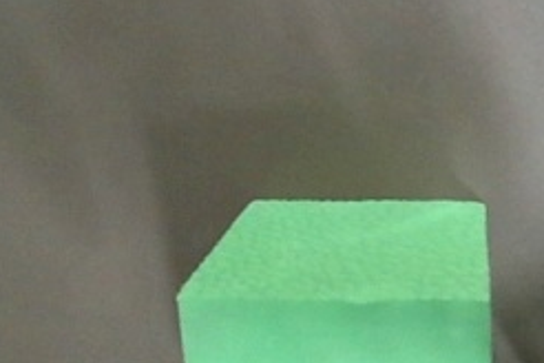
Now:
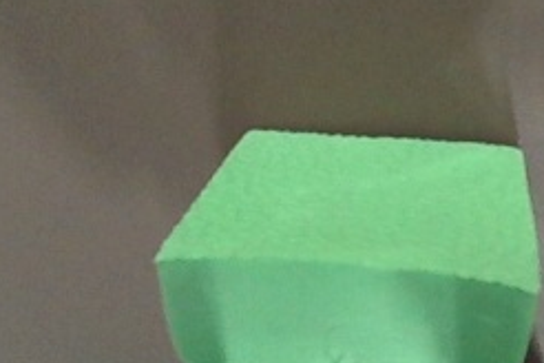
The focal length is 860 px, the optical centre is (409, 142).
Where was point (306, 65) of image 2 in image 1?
out of view
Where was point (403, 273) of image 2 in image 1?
moved
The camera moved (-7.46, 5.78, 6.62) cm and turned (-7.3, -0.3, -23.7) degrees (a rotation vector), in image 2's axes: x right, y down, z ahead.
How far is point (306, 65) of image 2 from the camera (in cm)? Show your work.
In image 1: out of view, so can't triangulate
Estimated depth ≈ 19.1 cm
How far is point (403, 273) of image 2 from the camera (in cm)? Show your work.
In image 1: it moved, so can't triangulate
Estimated depth ≈ 13.2 cm
